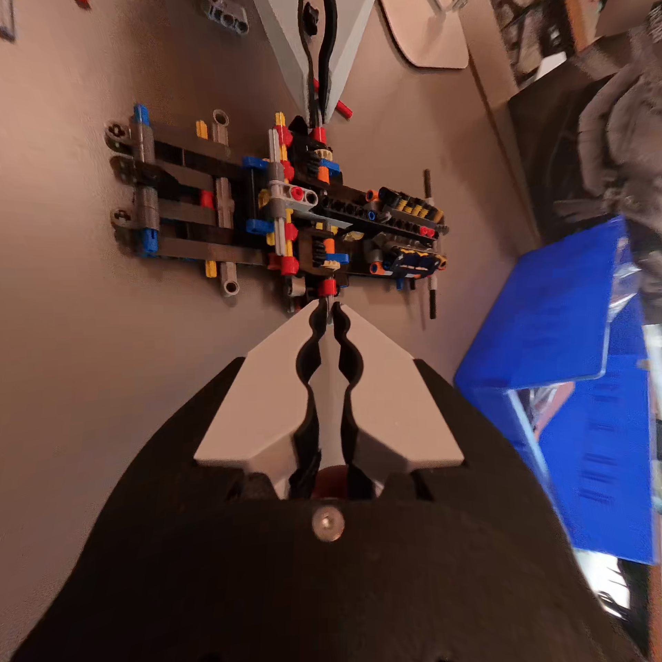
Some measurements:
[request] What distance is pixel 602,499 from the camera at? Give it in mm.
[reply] Close to 279 mm.
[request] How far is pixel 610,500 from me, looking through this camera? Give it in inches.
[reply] Close to 10.9 in.
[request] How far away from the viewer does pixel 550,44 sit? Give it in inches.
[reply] Roughly 119.8 in from the viewpoint.
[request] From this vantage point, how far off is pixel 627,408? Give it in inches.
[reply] I'd estimate 13.3 in.
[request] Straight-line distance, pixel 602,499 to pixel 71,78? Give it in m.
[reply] Just about 0.491 m.
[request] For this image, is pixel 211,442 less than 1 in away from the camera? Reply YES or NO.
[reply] NO
